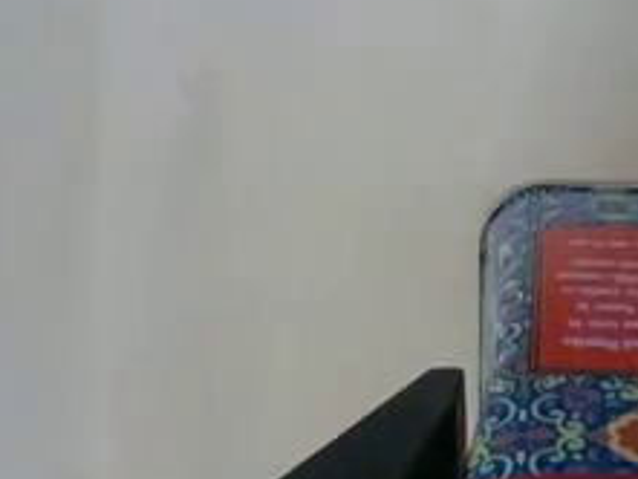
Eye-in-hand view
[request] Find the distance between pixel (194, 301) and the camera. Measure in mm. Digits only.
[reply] 245
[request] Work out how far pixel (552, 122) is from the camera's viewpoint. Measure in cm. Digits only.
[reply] 21.5
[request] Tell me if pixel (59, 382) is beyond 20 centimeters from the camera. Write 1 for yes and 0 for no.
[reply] 1
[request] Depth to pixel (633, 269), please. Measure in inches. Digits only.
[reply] 4.2
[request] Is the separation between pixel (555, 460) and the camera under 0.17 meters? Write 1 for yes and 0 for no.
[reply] 1
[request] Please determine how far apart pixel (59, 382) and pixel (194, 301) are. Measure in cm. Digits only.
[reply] 4.2
